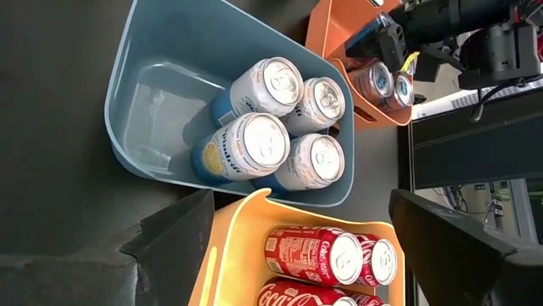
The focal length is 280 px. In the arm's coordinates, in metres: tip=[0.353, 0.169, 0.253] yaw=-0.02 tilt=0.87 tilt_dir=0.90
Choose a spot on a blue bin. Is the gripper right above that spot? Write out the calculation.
Blue bin: at (140, 76)
Where the gripper would land: (154, 224)
Offset right in the image ≈ -0.039 m
Offset up in the image ≈ 0.165 m
Image right, in the arm's axes = (cos(yaw), sin(yaw)) = (cos(-0.02), sin(-0.02)) = (1.000, -0.020)
Image up, in the arm's axes = (-sin(yaw), cos(yaw)) = (0.020, 1.000)
Move = offset right · image right + offset up · image up = -0.039 · (1.000, -0.020) + 0.165 · (0.020, 1.000) = (-0.036, 0.166) m
Goal = tip + move = (0.353, 0.169) + (-0.036, 0.166) = (0.317, 0.335) m
Distance to move = √((-0.036)² + 0.166²) = 0.170 m
Lined up (within 0.02 m)? 0.170 ≥ 0.02, so no
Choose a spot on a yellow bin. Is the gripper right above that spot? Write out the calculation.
Yellow bin: at (222, 254)
Where the gripper would land: (154, 224)
Offset right in the image ≈ 0.033 m
Offset up in the image ≈ -0.027 m
Image right, in the arm's axes = (cos(yaw), sin(yaw)) = (cos(-0.02), sin(-0.02)) = (1.000, -0.020)
Image up, in the arm's axes = (-sin(yaw), cos(yaw)) = (0.020, 1.000)
Move = offset right · image right + offset up · image up = 0.033 · (1.000, -0.020) + (-0.027) · (0.020, 1.000) = (0.032, -0.028) m
Goal = tip + move = (0.353, 0.169) + (0.032, -0.028) = (0.385, 0.141) m
Distance to move = √(0.032² + (-0.028)²) = 0.043 m
Lined up (within 0.02 m)? 0.043 ≥ 0.02, so no
